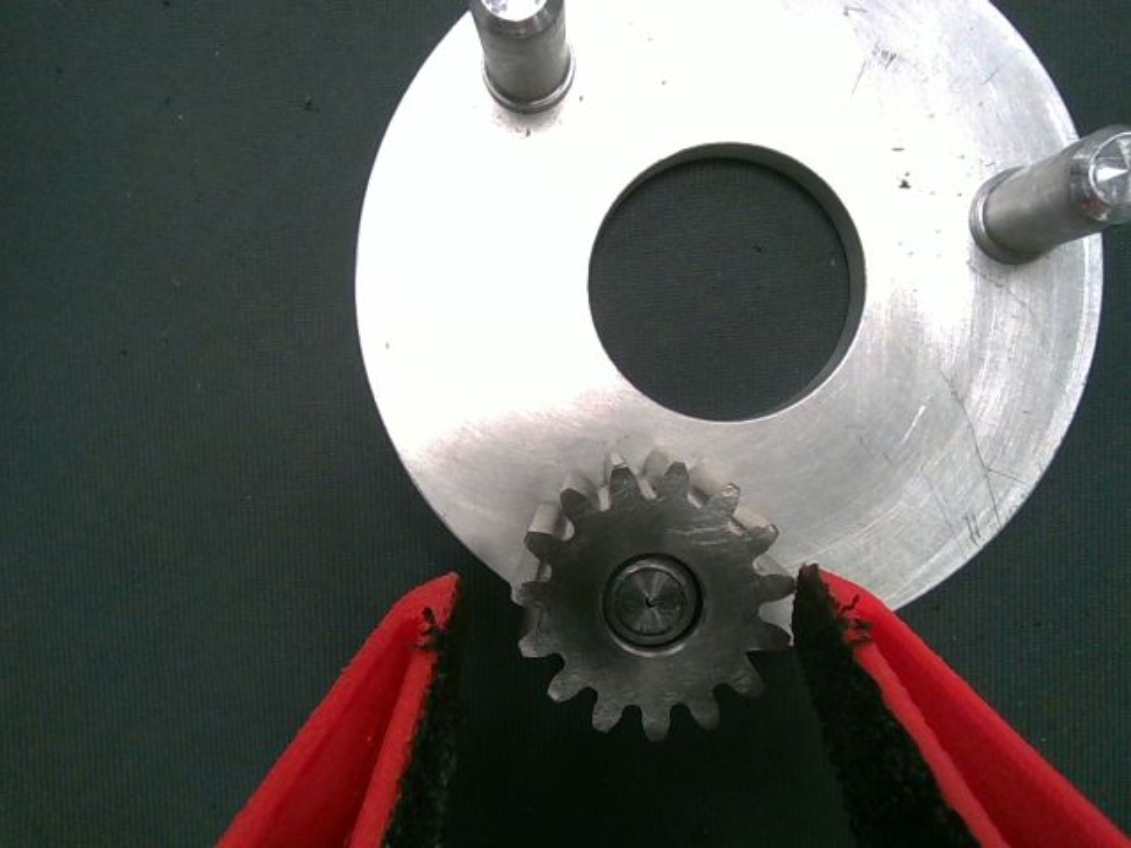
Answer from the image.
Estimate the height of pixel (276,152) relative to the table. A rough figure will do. 0 inches.
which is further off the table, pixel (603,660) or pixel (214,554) Pixel (603,660).
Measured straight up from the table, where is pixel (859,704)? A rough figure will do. 2 inches.
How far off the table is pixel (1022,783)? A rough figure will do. 3 inches.
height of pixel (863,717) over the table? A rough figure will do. 2 inches.
